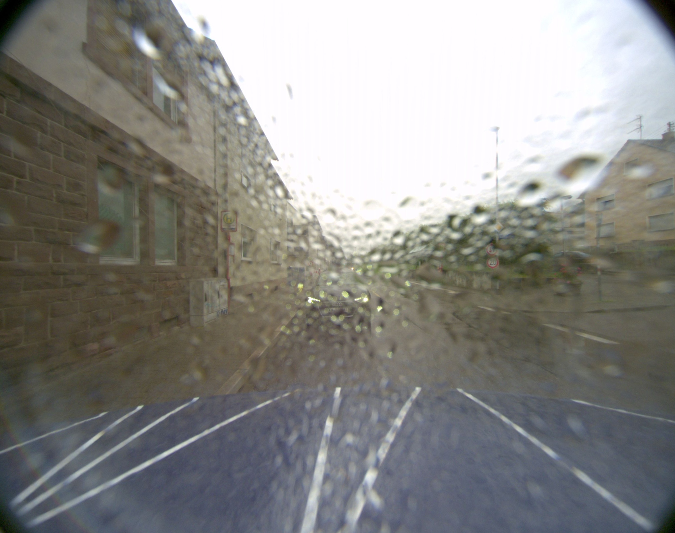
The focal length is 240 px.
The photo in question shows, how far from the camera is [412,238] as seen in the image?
2903cm

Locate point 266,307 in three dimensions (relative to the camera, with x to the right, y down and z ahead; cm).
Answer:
(-277, 147, 912)

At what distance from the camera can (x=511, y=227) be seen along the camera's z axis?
1288cm

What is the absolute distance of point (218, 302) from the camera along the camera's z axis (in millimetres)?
6349

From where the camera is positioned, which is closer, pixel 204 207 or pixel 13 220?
pixel 13 220

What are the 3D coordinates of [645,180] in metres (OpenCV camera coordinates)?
(26.30, -7.61, 20.32)

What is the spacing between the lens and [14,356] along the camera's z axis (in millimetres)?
2601

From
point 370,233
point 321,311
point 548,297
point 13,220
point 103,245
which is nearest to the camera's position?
point 13,220

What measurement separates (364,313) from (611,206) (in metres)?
34.9

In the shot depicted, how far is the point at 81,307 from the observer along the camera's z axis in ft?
10.7

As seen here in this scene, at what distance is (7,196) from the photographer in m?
2.58

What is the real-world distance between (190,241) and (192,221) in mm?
513

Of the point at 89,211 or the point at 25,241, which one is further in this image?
the point at 89,211

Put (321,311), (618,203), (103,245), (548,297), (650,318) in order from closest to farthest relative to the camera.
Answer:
1. (103,245)
2. (321,311)
3. (650,318)
4. (548,297)
5. (618,203)

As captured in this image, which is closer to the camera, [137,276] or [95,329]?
[95,329]

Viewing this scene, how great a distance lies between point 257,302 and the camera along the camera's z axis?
33.4ft

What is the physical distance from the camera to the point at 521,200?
14022mm

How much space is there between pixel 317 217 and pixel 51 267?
32.8 meters

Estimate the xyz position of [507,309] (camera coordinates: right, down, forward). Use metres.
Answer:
(6.22, 1.49, 8.77)

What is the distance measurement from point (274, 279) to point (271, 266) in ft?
3.36

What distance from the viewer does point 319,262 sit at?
36.0 metres

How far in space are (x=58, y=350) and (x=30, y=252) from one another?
1.26 m

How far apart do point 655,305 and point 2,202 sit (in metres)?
14.5
